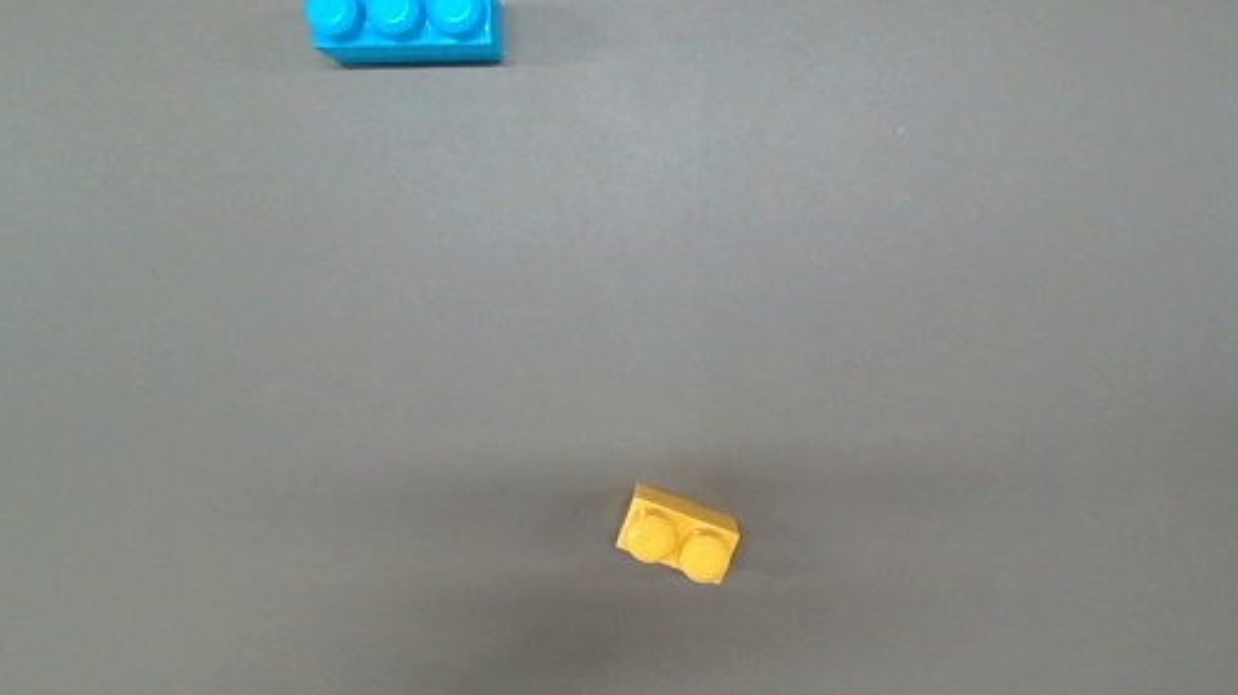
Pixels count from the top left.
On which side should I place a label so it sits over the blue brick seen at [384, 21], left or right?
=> left
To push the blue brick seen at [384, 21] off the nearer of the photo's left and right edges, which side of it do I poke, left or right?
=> right
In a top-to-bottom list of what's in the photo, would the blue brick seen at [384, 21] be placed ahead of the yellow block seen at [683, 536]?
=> yes
